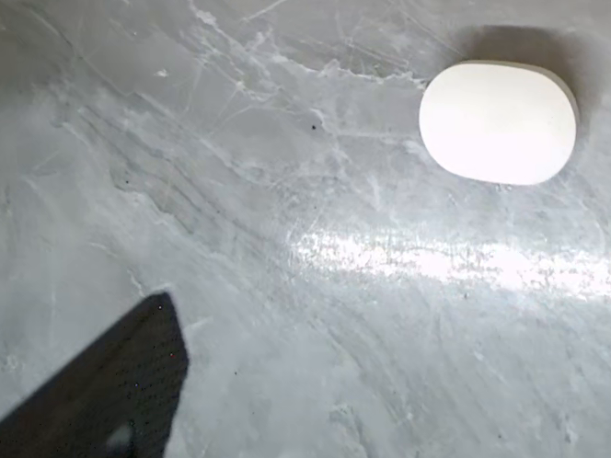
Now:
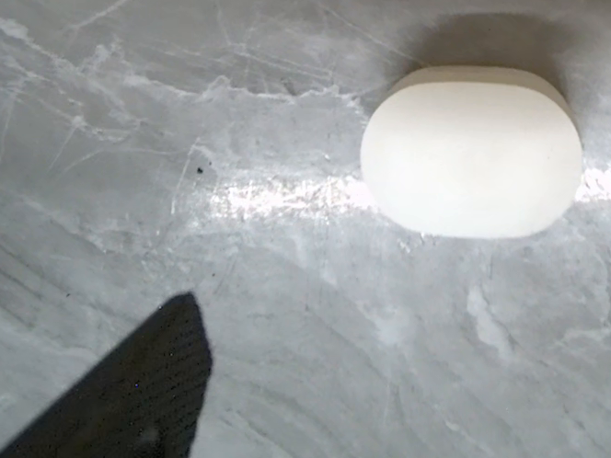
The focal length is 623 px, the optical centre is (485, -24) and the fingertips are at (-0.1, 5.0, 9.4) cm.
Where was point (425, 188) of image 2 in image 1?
[458, 140]
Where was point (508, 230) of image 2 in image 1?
[518, 181]
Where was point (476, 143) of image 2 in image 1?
[498, 112]
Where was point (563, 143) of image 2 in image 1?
[562, 116]
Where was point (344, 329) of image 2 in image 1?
[402, 261]
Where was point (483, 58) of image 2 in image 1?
[513, 57]
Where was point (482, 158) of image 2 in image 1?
[502, 122]
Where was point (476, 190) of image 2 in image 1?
[495, 147]
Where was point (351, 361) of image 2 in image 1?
[406, 289]
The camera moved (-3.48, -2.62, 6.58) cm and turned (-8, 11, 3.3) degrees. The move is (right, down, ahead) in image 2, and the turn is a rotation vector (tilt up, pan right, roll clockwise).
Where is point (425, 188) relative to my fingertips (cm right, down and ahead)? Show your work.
Same point in image 1: (458, 140)
Lens distortion: small
With the camera's turn undone = (458, 140) rotated by (8, -11, -3.3) degrees = (345, 57)
Parallax in y = 57 − 188 = -131 px
Pixels from centre = 57 − (-24) = 81 px
Depth = (focal length × move down − pixels from centre × move ahead) ÷ parallax = (623 × (-2.62) − 81 × 6.58) ÷ (-131) = (-1632.26 − 532.98) ÷ (-131) = -2165.24 ÷ (-131) = 16.5 cm
Right of the camera ≈ -1.6 cm
Down from the camera ≈ 5.2 cm
From the fingertips = (right, down, depth) − fingertips = (-1.6, 5.2, 16.5) − (-0.1, 5.0, 9.4) = (-1.5, 0.2, 7.1) cm
Between the fingers? no
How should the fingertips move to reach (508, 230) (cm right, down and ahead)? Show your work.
Same point in image 1: (518, 181)
Lens distortion: small
With the camera's turn undone = (518, 181) rotated by (8, -11, -3.3) degrees = (408, 90)
Parallax in y = 90 − 230 = -140 px
Pixels from centre = 90 − (-24) = 114 px
Depth = (focal length × move down − pixels from centre × move ahead) ÷ parallax = (623 × (-2.62) − 114 × 6.58) ÷ (-140) = (-1632.26 − 750.12) ÷ (-140) = -2382.38 ÷ (-140) = 17.0 cm
Right of the camera ≈ 0.6 cm
Down from the camera ≈ 6.5 cm
From the fingertips = (right, down, depth) − fingertips = (0.6, 6.5, 17.0) − (-0.1, 5.0, 9.4) = (0.7, 1.5, 7.6) cm
Between the fingers? no
